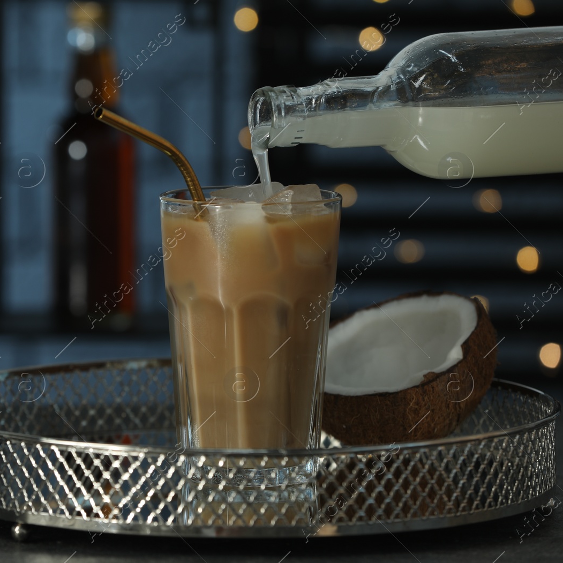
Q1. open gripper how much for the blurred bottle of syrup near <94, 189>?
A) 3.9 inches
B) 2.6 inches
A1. B

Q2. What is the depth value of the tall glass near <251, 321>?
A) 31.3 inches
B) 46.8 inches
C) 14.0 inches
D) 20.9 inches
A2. A

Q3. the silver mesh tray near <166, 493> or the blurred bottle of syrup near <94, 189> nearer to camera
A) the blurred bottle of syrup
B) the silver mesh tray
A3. B

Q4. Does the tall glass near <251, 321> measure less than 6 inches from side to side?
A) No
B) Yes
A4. B

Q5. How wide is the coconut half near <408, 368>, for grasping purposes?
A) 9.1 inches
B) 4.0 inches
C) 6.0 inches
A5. B

